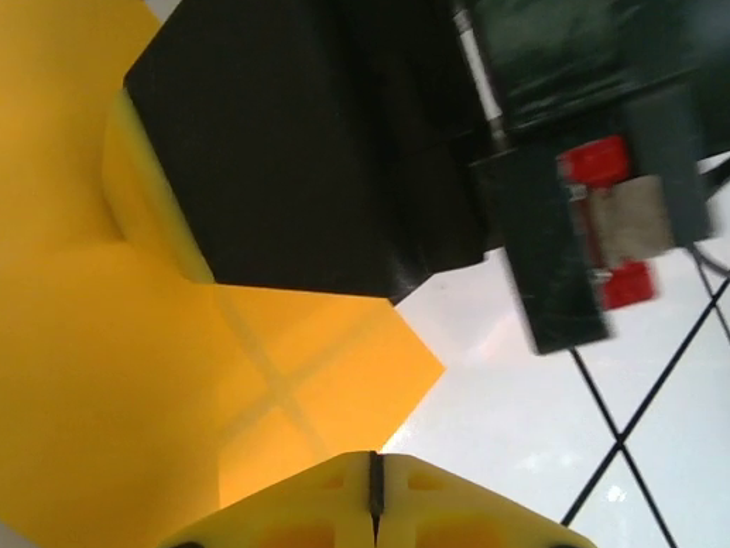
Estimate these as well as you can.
Measured in 3D, the distance from the surface at (671, 397) to the surface at (476, 339) is 113 mm.
Measured in 3D, the distance from the surface at (79, 394) to the surface at (168, 106) is 66 mm.
Measured in 3D, the distance from the surface at (283, 281) to the surface at (312, 535) is 39 mm.
The distance from the camera to the surface at (671, 397) is 232 mm.
